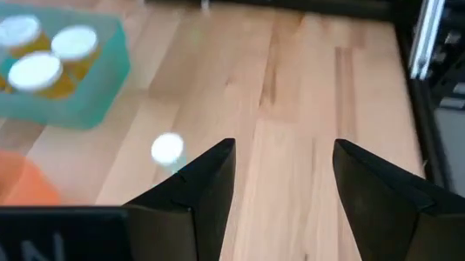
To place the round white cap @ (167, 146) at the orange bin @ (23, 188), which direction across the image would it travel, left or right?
left
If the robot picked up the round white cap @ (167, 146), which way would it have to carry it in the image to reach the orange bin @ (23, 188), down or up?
down
